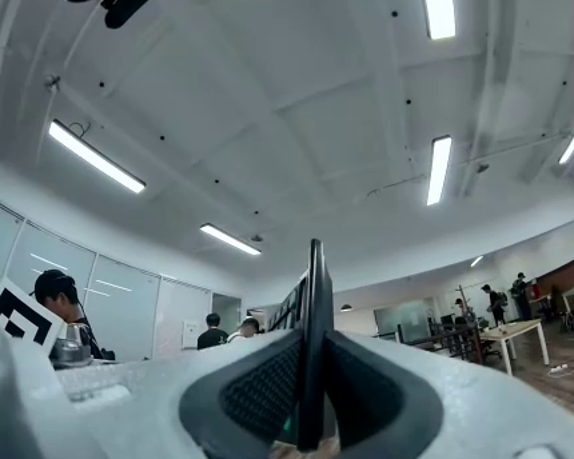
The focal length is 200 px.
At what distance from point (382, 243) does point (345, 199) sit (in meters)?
1.184

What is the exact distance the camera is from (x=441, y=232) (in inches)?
124.02

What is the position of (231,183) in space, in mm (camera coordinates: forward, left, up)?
(3252, 916, 750)

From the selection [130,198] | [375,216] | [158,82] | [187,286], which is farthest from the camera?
[375,216]

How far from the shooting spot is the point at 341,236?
421.6 centimetres

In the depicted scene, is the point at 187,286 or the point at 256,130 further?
the point at 187,286

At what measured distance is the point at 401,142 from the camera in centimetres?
243.3

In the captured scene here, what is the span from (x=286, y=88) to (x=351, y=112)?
0.843 m

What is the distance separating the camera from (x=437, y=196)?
2.181 m

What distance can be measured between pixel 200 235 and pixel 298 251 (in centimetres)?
210.9

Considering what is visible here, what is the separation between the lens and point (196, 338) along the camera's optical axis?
3.183 metres

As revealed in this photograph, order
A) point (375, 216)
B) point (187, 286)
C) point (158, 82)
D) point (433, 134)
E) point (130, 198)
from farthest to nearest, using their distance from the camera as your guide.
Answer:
point (375, 216), point (187, 286), point (130, 198), point (433, 134), point (158, 82)

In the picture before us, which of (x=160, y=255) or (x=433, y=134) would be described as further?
(x=160, y=255)

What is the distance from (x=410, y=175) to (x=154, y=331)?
477.5 centimetres

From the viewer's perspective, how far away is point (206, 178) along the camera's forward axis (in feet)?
10.225

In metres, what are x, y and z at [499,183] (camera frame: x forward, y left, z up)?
(2.641, -4.193, 0.946)

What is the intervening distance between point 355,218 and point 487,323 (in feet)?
11.295

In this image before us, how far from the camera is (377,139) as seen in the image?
96.90 inches

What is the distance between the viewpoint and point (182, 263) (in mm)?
3504

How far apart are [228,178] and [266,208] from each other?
95.4cm

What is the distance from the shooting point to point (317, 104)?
2.146 meters

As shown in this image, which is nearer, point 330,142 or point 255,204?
point 330,142

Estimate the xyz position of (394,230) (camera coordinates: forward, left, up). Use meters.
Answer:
(3.669, -2.148, -0.015)
